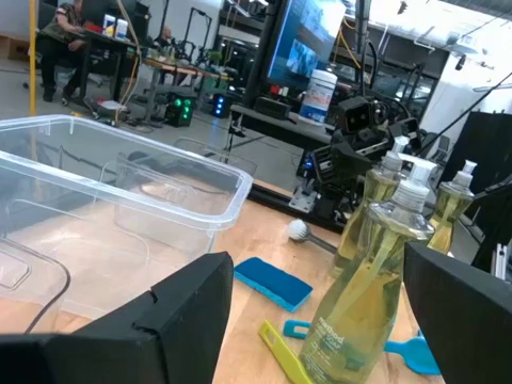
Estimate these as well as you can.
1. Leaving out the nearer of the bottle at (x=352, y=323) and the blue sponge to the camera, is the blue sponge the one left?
yes
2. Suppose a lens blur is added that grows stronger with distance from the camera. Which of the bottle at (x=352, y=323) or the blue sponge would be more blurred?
the blue sponge
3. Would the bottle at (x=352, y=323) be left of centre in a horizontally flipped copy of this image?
yes
